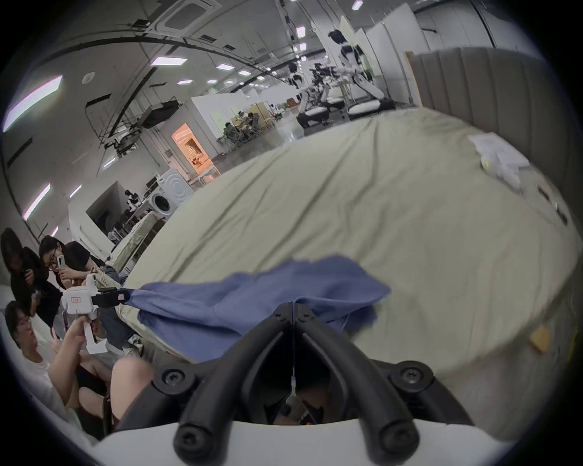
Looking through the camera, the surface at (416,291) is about 0.172m away.
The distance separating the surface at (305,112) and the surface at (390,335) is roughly 4.174m.
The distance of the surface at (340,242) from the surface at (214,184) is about 1.074m.
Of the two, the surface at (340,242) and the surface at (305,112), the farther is the surface at (305,112).
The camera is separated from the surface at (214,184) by 1.093m.
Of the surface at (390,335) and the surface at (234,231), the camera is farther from the surface at (234,231).
